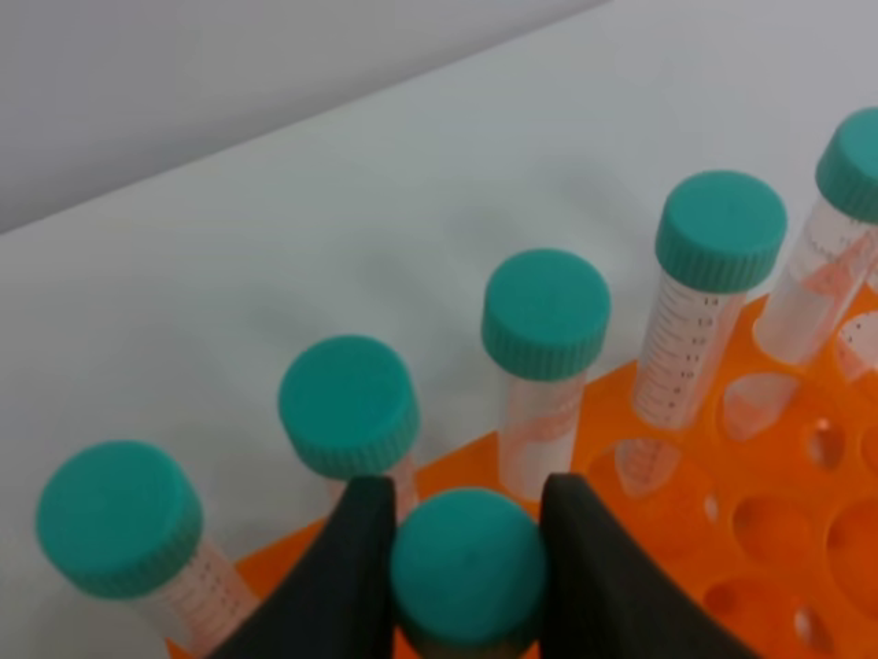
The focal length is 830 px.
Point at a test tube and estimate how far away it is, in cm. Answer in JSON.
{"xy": [467, 574], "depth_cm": 10.3}
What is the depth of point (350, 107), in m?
0.337
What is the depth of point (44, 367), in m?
0.272
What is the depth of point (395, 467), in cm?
14.8
